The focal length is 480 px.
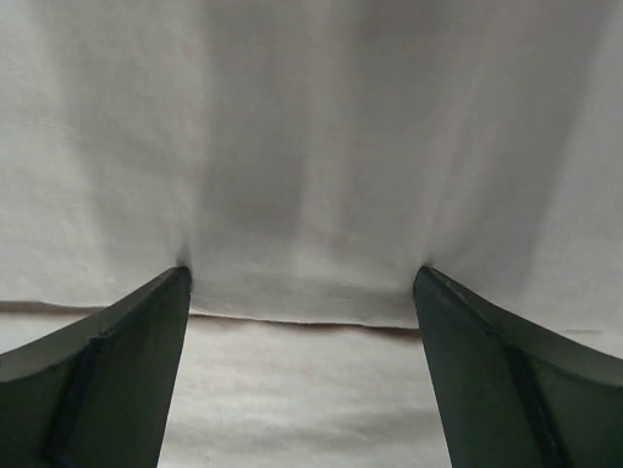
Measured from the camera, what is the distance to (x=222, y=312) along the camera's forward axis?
16.1 centimetres

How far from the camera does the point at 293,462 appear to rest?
0.207 metres

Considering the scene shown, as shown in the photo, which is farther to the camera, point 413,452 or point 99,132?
point 413,452

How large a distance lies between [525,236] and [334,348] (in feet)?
0.241

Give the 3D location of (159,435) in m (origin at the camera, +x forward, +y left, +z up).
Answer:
(0.122, 0.039, -0.051)

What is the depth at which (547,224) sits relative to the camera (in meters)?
0.138

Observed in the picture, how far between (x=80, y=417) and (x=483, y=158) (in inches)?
4.31

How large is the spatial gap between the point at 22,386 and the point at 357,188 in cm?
9.3

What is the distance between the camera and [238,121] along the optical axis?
12.3 centimetres

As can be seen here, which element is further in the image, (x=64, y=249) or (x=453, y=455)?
(x=64, y=249)

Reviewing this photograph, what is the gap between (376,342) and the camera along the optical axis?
16.7 cm

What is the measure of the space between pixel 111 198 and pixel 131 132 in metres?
0.023

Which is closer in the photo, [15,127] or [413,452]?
[15,127]

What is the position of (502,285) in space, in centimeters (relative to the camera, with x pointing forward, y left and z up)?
(15.1, -6.0, -1.6)

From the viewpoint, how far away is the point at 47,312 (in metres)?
0.165

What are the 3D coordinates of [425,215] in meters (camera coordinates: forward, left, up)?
(0.138, -0.033, 0.005)

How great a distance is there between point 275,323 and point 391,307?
0.039m

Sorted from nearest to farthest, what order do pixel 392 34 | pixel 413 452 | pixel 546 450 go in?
pixel 546 450, pixel 392 34, pixel 413 452

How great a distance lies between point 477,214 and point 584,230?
32 millimetres

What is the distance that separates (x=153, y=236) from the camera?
14.5 cm

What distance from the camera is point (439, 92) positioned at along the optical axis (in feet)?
0.387

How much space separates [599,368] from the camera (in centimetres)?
7.4

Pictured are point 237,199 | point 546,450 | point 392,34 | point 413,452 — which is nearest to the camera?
point 546,450
